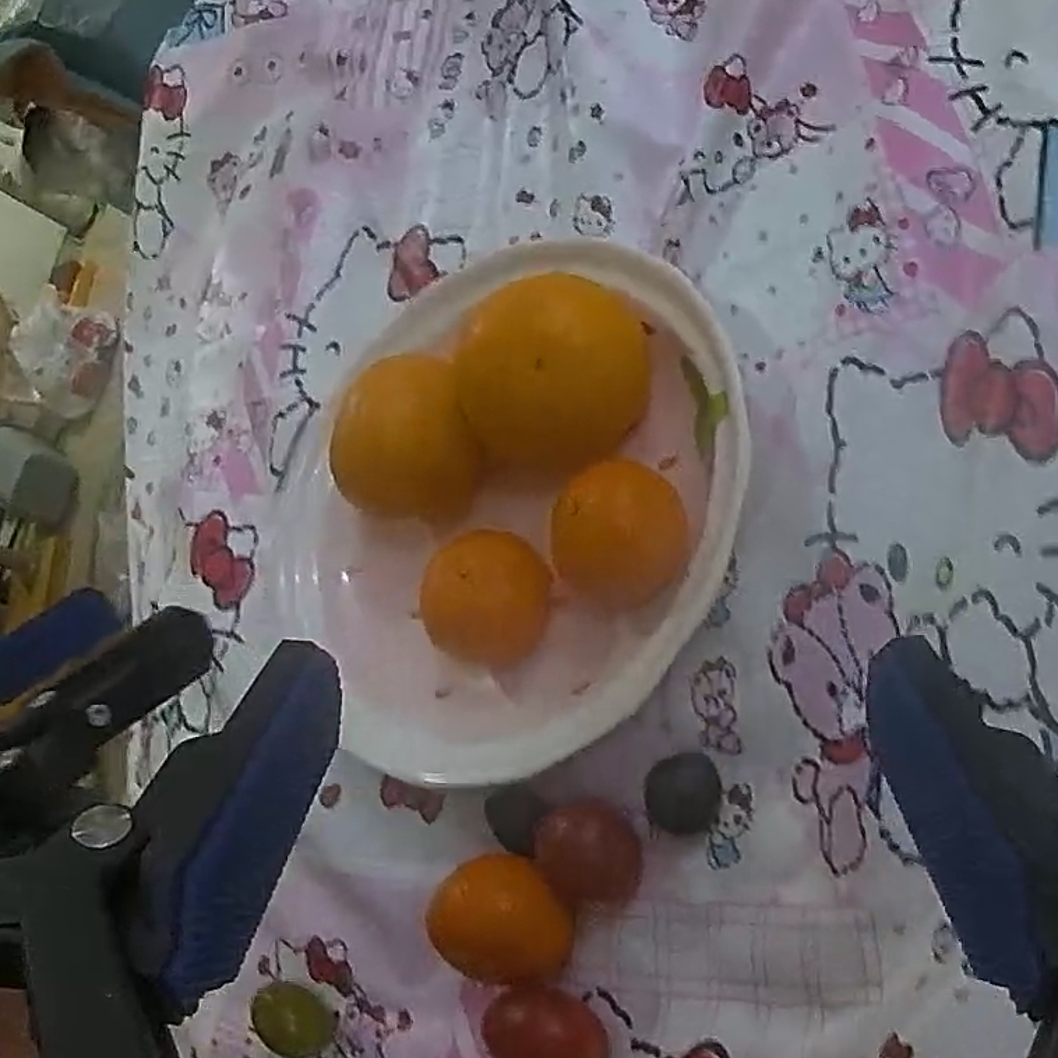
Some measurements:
Which way does the small orange fruit near column 617, row 522 have to go in the picture to reach the plate near column 430, row 718? Up or down?
Down
hey, in this photo is the small orange fruit near column 617, row 522 on the left or right side of the plate near column 430, row 718?
Right
Is the small orange fruit near column 617, row 522 over 3 cm wide?
Yep
